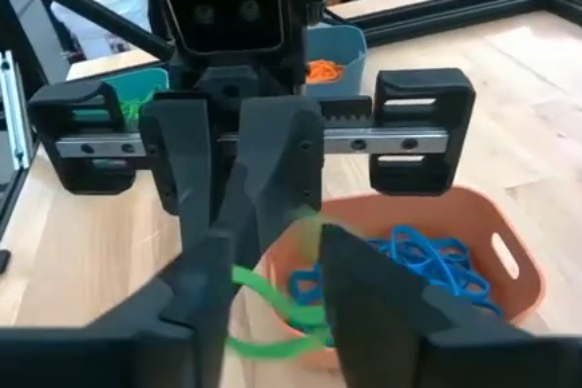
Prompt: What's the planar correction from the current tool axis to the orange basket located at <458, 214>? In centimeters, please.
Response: Right by 14.5 centimeters, then down by 8.5 centimeters

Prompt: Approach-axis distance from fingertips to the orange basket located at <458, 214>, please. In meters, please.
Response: 0.178 meters

